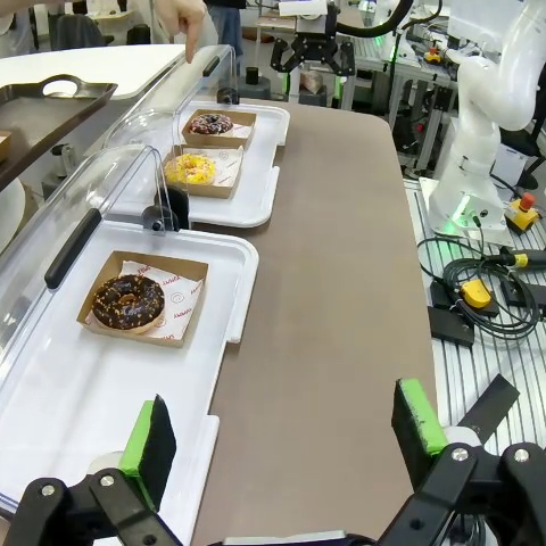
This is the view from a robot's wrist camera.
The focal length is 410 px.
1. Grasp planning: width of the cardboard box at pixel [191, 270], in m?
0.149 m
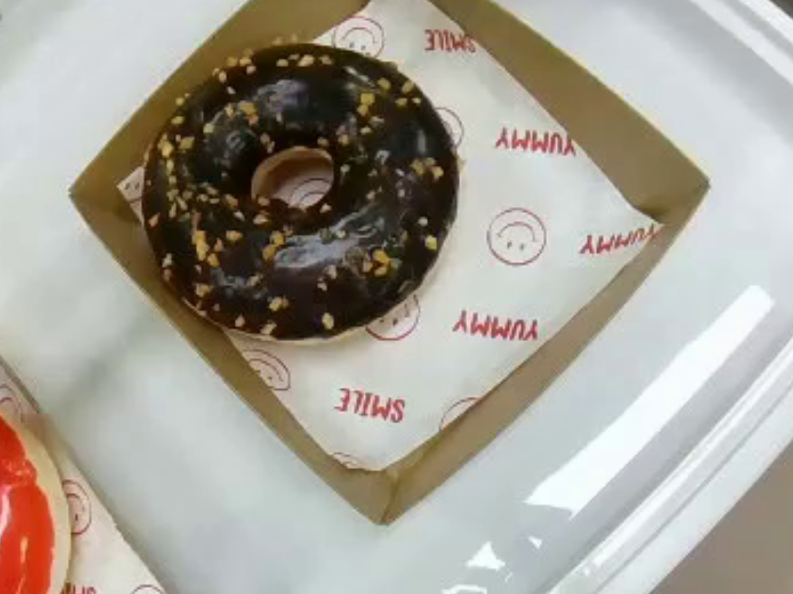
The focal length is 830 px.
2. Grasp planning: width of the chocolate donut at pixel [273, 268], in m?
0.089 m
